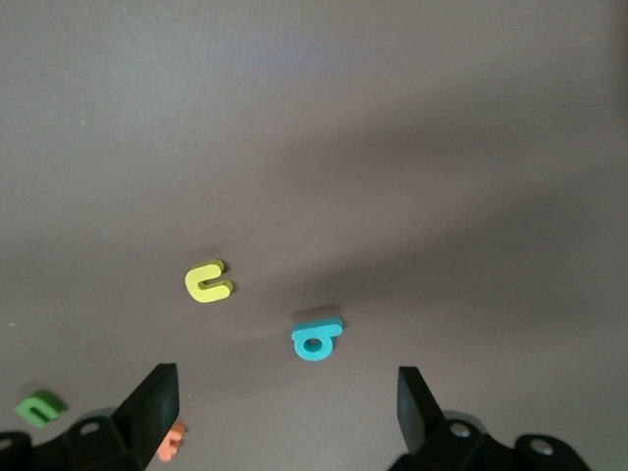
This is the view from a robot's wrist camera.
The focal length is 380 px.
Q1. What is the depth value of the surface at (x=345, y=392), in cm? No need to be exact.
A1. roughly 26 centimetres

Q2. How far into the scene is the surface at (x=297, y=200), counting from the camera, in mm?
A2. roughly 214 millimetres

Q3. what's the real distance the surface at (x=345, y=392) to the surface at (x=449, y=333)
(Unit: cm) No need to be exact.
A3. roughly 8 centimetres

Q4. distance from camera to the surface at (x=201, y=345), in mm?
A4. roughly 250 millimetres

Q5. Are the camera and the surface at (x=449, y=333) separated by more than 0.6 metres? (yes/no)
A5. no

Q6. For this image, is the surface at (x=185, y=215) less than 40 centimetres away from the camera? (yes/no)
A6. yes

